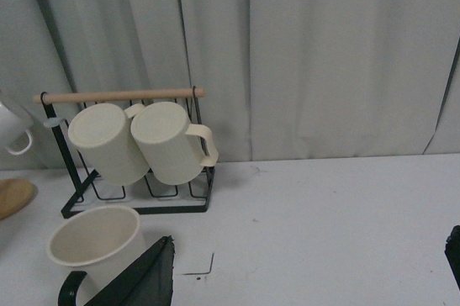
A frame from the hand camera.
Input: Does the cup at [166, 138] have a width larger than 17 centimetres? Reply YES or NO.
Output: NO
